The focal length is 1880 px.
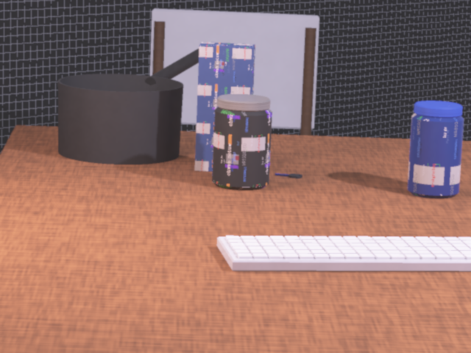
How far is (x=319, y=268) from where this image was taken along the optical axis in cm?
228.4

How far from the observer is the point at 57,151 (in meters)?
3.011

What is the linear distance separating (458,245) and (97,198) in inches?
21.97

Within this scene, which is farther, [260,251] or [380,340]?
[260,251]

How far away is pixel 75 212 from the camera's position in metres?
2.567

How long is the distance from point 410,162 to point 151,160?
422mm

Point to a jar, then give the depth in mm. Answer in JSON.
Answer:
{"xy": [241, 142], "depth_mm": 2742}

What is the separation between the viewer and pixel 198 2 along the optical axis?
21.815 ft

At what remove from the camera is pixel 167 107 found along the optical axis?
2941 millimetres

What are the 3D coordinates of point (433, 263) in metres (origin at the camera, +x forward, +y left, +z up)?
(2.306, -0.242, -0.107)

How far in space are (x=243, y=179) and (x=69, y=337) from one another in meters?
0.833

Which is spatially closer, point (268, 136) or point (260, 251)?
point (260, 251)

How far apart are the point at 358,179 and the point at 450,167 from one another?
0.182m

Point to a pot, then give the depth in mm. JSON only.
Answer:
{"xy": [122, 116], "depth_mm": 2907}

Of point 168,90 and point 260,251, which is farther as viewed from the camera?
point 168,90

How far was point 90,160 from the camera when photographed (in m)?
2.930

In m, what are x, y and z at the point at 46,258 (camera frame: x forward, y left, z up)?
(2.297, 0.231, -0.100)

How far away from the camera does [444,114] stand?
2734 millimetres

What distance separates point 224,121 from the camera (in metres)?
2.747
